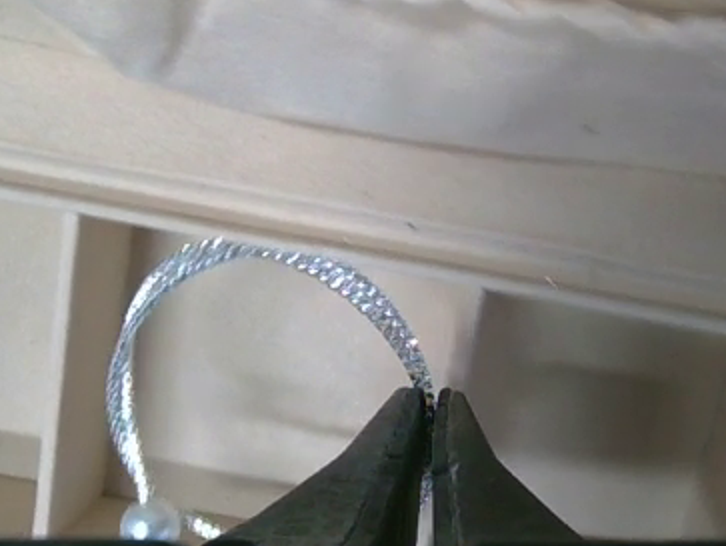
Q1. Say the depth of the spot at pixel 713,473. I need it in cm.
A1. 18.5

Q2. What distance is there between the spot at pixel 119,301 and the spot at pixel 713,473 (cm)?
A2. 14.9

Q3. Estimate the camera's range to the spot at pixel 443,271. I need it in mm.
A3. 133

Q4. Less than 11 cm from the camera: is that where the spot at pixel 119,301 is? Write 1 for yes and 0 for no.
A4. 0

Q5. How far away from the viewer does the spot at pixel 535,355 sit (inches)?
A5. 7.5

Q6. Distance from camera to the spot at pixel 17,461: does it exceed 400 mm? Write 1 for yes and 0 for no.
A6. 0

